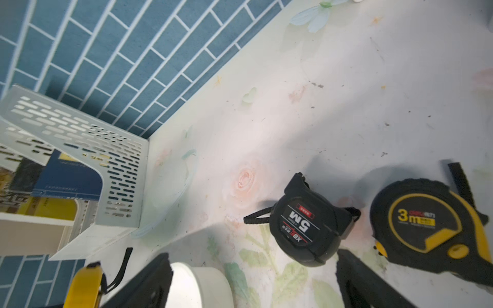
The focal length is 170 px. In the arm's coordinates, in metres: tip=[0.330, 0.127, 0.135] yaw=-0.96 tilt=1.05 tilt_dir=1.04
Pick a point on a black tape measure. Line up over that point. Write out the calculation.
Black tape measure: at (309, 225)
Spot straight below the gripper: (304, 255)
Offset right in the picture ~ 0.007 m
Offset up in the picture ~ 0.023 m
Picture right, in the arm's axes = (cos(yaw), sin(yaw)) = (cos(-0.96), sin(-0.96)) = (0.574, -0.819)
Picture up, in the arm's axes = (-sin(yaw), cos(yaw)) = (0.819, 0.574)
Move = offset right * picture right + offset up * picture up = 0.007 * (0.574, -0.819) + 0.023 * (0.819, 0.574) = (0.023, 0.007) m
Target = tip + move = (0.330, 0.127) + (0.023, 0.007) = (0.353, 0.134) m
Length of the move = sqrt(0.023**2 + 0.007**2) = 0.024 m
Already lined up (within 0.02 m)? 0.024 >= 0.02, so no
